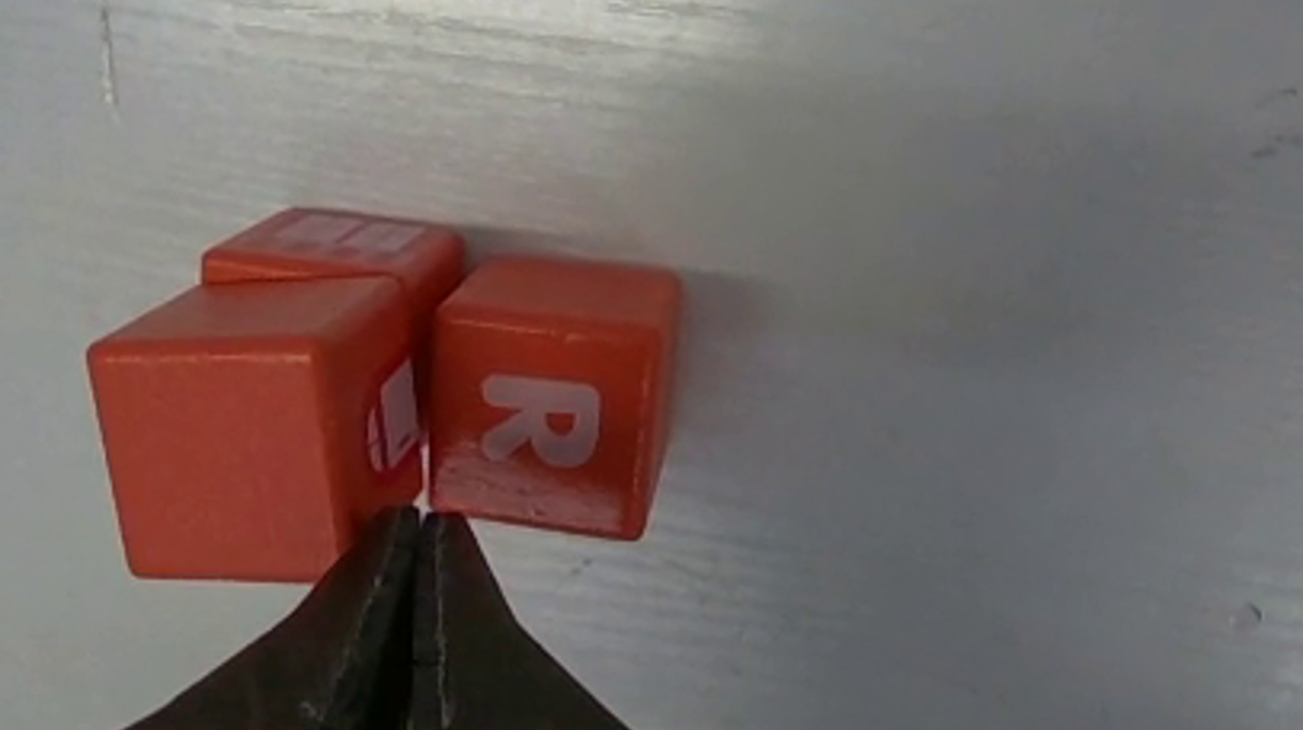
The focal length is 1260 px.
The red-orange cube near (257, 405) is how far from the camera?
13.7 cm
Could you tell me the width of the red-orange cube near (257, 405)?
3.7 cm
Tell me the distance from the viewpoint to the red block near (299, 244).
17.2 cm
